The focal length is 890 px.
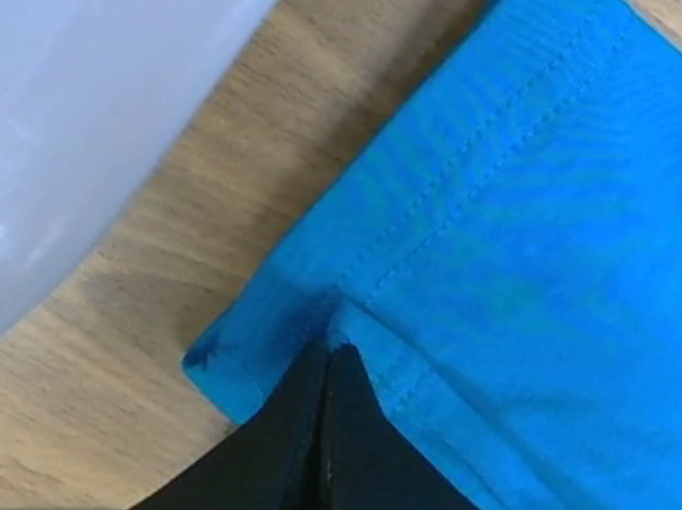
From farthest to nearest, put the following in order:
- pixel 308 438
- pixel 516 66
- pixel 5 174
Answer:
pixel 516 66 → pixel 308 438 → pixel 5 174

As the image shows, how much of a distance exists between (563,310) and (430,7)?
61 millimetres

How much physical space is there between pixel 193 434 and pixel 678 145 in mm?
106

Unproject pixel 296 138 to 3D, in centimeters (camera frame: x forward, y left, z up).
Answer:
(15.7, 0.8, 2.1)

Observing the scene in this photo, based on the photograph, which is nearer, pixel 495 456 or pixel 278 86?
pixel 278 86

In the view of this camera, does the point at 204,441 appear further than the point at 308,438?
Yes

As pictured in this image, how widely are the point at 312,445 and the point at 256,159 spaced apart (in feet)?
0.23

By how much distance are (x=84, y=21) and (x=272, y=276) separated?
113 millimetres

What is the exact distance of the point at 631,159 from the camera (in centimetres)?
15.4

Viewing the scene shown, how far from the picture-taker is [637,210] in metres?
0.16

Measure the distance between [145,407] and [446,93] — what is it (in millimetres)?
82

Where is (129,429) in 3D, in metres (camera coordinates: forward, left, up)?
(0.171, 0.041, -0.034)

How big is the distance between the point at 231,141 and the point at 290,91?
13 mm

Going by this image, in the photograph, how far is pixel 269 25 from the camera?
0.493 ft

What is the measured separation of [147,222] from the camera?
6.25 inches

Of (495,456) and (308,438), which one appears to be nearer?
(308,438)

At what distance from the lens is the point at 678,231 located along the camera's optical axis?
16.2 centimetres

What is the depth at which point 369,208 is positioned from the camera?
6.12 inches

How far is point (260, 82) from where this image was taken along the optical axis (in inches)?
6.02

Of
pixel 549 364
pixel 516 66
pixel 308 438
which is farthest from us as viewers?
pixel 549 364

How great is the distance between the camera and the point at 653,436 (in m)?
0.18

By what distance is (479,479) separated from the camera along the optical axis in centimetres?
18.0

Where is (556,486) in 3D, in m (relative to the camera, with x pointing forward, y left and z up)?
(0.182, -0.045, -0.048)
